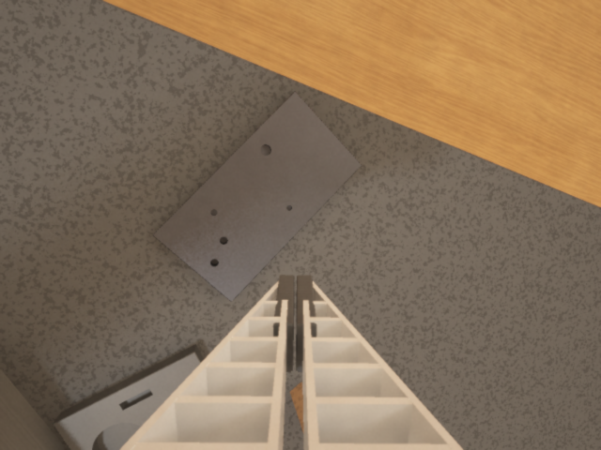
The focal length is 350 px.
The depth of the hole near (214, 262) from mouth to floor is 0.9 centimeters.
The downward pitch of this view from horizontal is 75 deg.
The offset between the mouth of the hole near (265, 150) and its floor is 0.5 centimeters.
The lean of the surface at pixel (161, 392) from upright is 90 deg.
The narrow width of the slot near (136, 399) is 0.6 centimeters.
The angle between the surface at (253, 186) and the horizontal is 0 deg.
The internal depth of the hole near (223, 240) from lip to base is 0.8 centimeters.
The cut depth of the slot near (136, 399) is 0.6 centimeters.
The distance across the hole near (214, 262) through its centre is 0.6 centimeters.
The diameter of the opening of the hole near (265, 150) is 0.8 centimeters.
